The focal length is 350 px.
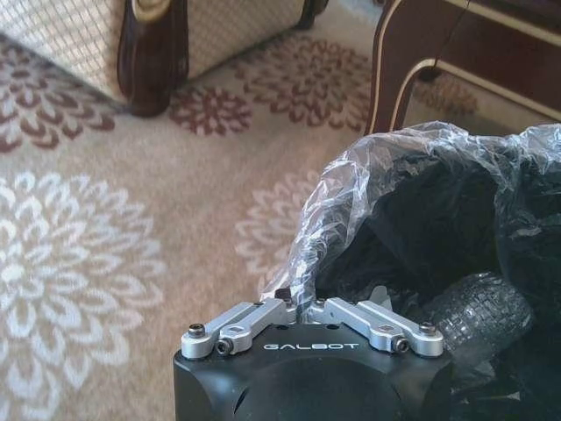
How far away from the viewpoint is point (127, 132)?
0.785 meters

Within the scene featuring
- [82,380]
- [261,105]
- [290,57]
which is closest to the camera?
[82,380]

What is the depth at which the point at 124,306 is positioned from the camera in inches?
21.10

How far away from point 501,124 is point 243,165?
3.100ft

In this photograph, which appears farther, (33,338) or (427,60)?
(427,60)

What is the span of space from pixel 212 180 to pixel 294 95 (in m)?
0.440

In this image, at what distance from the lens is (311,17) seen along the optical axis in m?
1.295

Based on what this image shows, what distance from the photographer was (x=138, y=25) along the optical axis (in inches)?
25.56

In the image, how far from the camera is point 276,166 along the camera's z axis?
81.2cm

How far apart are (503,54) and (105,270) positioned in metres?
0.723

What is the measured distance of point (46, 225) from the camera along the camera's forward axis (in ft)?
1.955

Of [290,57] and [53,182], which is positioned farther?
[290,57]

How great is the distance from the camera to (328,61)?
1.213 m

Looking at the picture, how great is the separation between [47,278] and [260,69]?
835mm

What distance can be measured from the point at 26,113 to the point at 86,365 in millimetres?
594

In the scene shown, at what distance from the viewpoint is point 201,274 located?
0.597 metres

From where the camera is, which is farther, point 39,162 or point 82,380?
point 39,162

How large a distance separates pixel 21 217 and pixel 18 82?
0.420 metres

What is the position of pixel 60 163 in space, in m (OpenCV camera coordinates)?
(-0.443, -0.104, 0.689)

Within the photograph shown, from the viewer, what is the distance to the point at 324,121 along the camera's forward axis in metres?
0.969

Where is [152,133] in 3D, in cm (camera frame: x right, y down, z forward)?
(-29.8, -18.9, 79.8)

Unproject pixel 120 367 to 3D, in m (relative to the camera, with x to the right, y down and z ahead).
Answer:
(-0.225, 0.214, 0.481)

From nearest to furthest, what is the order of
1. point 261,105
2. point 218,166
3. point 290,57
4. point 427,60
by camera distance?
point 427,60 → point 218,166 → point 261,105 → point 290,57
